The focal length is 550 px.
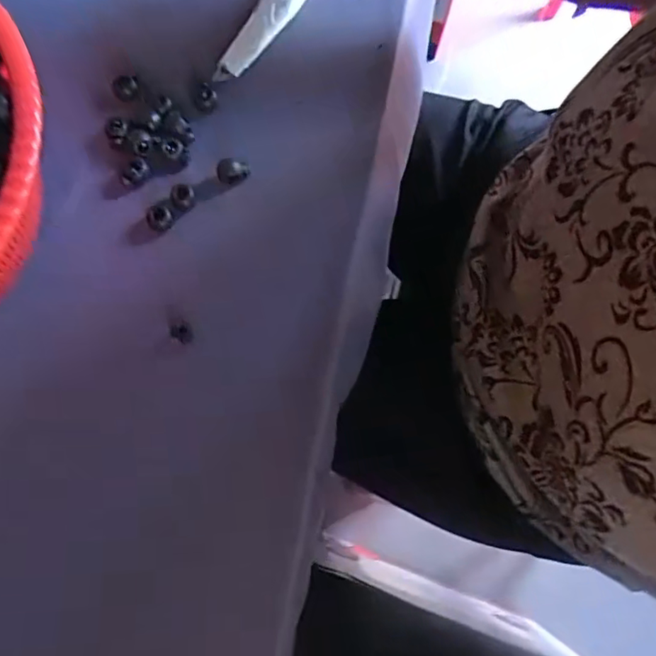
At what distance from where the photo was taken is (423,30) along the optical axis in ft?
1.446

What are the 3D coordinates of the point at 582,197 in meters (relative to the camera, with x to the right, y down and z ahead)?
(0.108, -0.056, 0.233)

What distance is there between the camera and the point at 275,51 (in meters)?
0.352

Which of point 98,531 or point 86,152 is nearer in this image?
point 86,152

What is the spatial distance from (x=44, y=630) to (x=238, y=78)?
39.3cm

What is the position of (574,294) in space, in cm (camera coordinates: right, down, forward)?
(10.6, -1.4, 23.5)

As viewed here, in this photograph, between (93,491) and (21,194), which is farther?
(93,491)

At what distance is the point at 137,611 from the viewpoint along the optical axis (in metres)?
0.392

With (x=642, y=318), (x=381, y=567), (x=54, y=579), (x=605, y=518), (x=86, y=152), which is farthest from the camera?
(x=381, y=567)

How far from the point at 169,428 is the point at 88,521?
0.089 m

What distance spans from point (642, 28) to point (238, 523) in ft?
1.281

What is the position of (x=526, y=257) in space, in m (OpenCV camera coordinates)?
(0.104, -0.037, 0.288)

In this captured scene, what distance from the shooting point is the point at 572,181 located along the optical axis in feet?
0.785

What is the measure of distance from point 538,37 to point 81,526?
3.227ft

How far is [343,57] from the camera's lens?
0.361 m

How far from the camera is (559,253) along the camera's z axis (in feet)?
0.804

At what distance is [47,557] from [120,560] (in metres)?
0.050

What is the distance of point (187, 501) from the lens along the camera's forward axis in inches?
16.45

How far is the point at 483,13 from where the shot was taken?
84.1cm

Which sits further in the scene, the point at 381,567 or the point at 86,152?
the point at 381,567

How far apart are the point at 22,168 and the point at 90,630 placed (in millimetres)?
317

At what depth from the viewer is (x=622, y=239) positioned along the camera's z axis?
21.2 cm

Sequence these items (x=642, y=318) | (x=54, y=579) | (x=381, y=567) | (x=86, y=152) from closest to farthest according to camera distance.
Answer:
(x=642, y=318)
(x=86, y=152)
(x=54, y=579)
(x=381, y=567)
